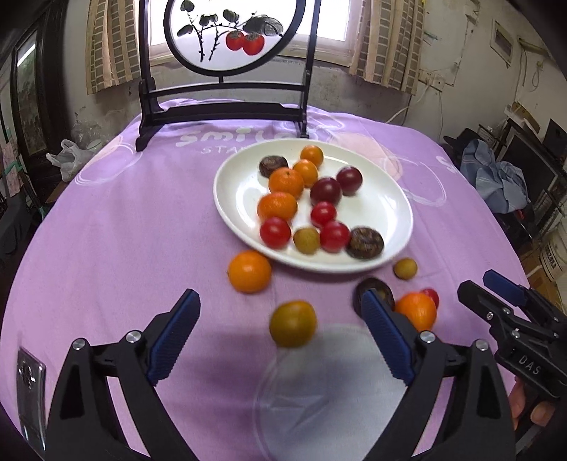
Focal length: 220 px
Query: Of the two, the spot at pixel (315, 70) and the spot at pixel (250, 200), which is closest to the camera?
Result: spot at pixel (250, 200)
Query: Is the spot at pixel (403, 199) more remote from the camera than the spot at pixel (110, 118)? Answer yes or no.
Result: No
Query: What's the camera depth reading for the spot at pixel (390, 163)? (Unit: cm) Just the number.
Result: 37.0
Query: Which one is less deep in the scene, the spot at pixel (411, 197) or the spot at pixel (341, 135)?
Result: spot at pixel (411, 197)
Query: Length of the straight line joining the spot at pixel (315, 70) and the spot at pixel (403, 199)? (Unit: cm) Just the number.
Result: 88.7
